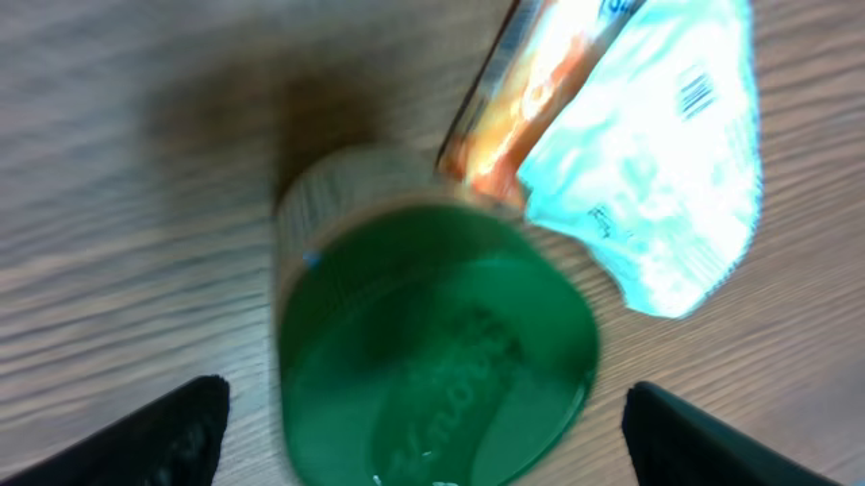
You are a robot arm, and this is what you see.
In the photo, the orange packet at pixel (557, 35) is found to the right of the gripper.
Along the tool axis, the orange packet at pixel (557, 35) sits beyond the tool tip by 0.058 m.
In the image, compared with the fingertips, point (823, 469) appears lower.
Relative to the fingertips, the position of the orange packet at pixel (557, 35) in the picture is higher.
